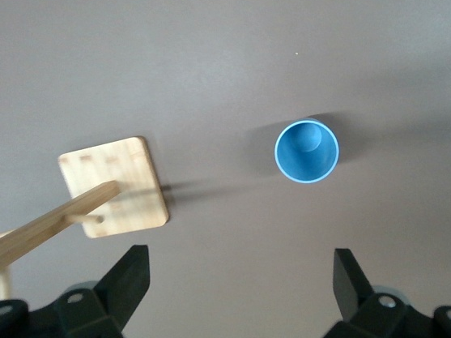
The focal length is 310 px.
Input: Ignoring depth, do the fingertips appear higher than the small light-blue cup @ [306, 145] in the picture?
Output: No.
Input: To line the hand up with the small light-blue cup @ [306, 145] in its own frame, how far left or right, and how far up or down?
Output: Right: 8.0 cm / up: 3.6 cm.
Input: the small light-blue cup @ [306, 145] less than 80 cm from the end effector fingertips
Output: Yes.
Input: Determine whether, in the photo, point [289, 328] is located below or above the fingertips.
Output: Below.
